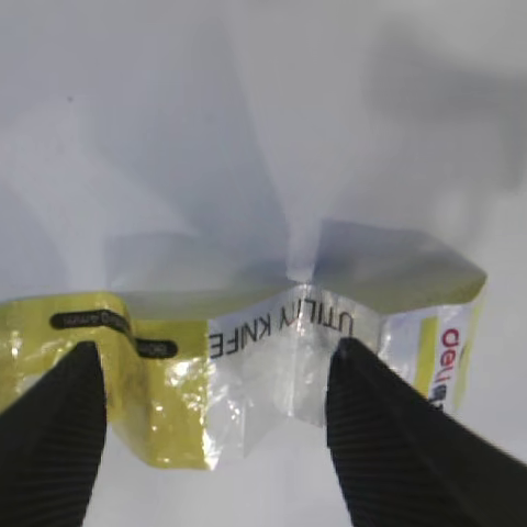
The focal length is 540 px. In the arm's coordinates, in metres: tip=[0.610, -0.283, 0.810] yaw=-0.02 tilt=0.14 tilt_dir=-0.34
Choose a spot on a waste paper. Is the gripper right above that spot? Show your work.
Waste paper: pixel (194, 373)
Going straight down, the gripper lands at: (214, 355)
Offset right in the image ≈ -0.005 m
Offset up in the image ≈ -0.002 m
Image right, in the arm's axes = (cos(yaw), sin(yaw)) = (cos(-0.02), sin(-0.02)) = (1.000, -0.020)
Image up, in the arm's axes = (-sin(yaw), cos(yaw)) = (0.020, 1.000)
Move = offset right × image right + offset up × image up = -0.005 × (1.000, -0.020) + (-0.002) × (0.020, 1.000) = (-0.005, -0.002) m
Target = tip + move = (0.610, -0.283) + (-0.005, -0.002) = (0.605, -0.285) m
Distance to move = √((-0.005)² + (-0.002)²) = 0.005 m
Lined up (within 0.02 m)? 0.005 < 0.02, so yes
